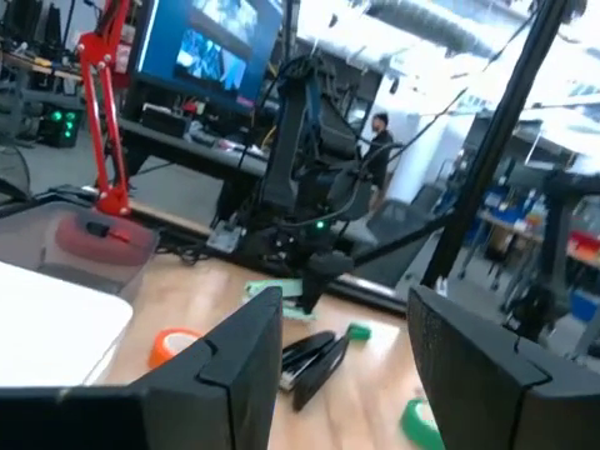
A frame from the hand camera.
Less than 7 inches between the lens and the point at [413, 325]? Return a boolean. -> True
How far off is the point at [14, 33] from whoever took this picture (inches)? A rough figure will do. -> 154 inches.
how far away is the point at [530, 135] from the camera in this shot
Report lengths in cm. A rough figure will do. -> 468 centimetres.
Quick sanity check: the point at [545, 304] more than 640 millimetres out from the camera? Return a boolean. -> True
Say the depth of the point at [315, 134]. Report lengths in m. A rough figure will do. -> 0.59 metres.
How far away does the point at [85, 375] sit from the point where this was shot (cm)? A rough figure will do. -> 26 centimetres.
